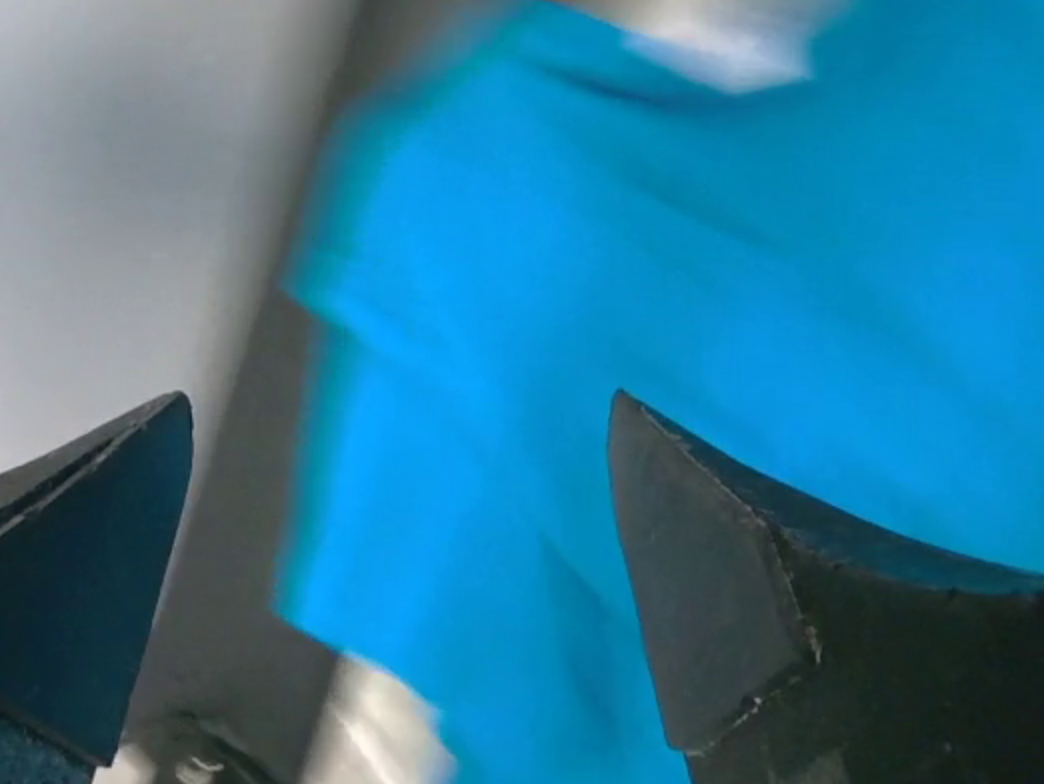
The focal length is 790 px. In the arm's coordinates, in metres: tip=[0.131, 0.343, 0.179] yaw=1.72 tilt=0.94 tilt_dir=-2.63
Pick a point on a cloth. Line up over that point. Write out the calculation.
Cloth: at (557, 227)
Going straight down, the gripper lands at: (603, 358)
Offset right in the picture ≈ -0.018 m
Offset up in the picture ≈ 0.049 m
Picture right, in the arm's axes = (cos(yaw), sin(yaw)) = (cos(1.72), sin(1.72)) = (-0.149, 0.989)
Picture up, in the arm's axes = (-sin(yaw), cos(yaw)) = (-0.989, -0.149)
Move = offset right · picture right + offset up · picture up = -0.018 · (-0.149, 0.989) + 0.049 · (-0.989, -0.149) = (-0.046, -0.025) m
New position = tip + move = (0.131, 0.343) + (-0.046, -0.025) = (0.085, 0.318) m
Distance to move = √((-0.046)² + (-0.025)²) = 0.052 m
Lined up before the move (within 0.02 m)? 0.052 ≥ 0.02, so no
